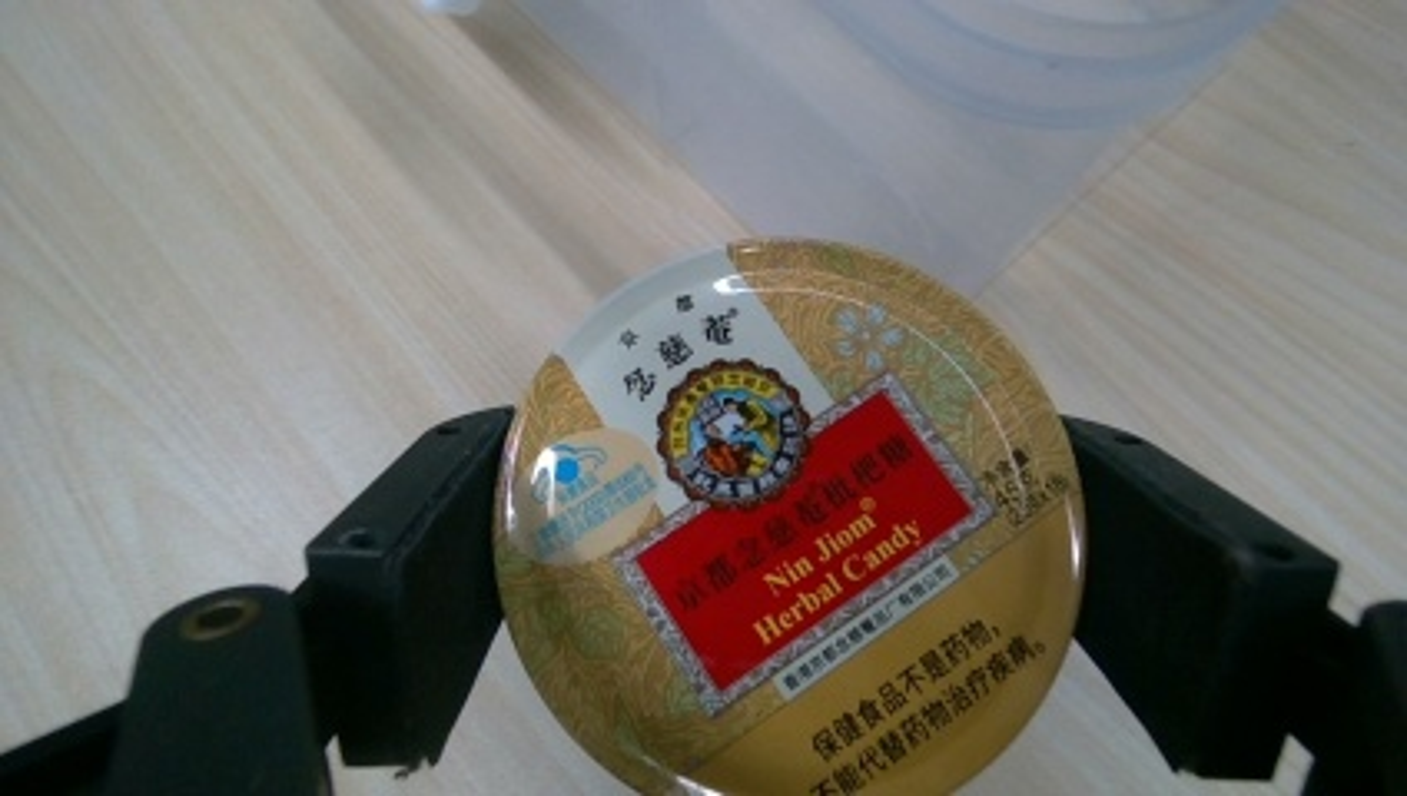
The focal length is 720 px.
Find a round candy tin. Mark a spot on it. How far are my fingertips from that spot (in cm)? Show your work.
Where the fingertips would meet: pixel (759, 439), depth ≈ 11.2 cm
Round candy tin: pixel (788, 538), depth ≈ 7.1 cm
Ahead = object depth - fingertip depth = 7.1 - 11.2 = -4.1 cm
Right of the fingertips ≈ 0.0 cm
Down from the fingertips ≈ 0.7 cm
Straight-line distance = √(ahead² + right² + down²) = √((-4.1)² + 0.0² + 0.7²) = 4.2 cm
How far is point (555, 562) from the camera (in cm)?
7.2
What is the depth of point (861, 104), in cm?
21.7
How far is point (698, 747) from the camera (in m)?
0.07
